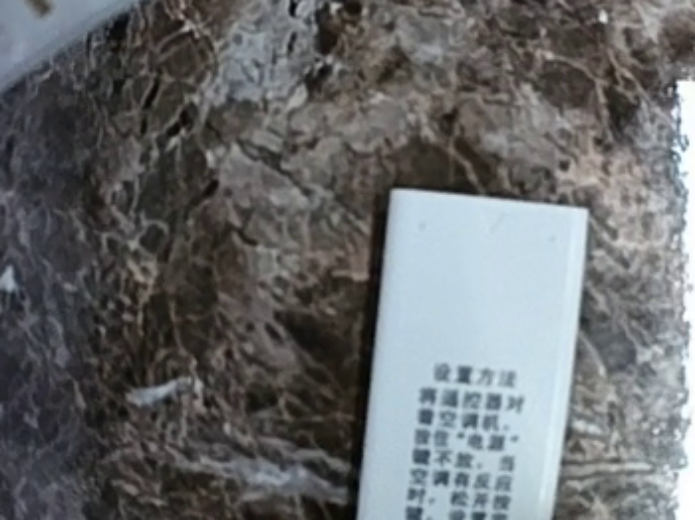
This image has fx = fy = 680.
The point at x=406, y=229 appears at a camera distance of 10 centimetres.
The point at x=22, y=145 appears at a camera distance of 11 centimetres.
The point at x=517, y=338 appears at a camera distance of 9 centimetres.
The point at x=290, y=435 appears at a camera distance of 10 centimetres.
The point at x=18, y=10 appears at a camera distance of 3 centimetres.
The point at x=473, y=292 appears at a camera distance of 9 centimetres.
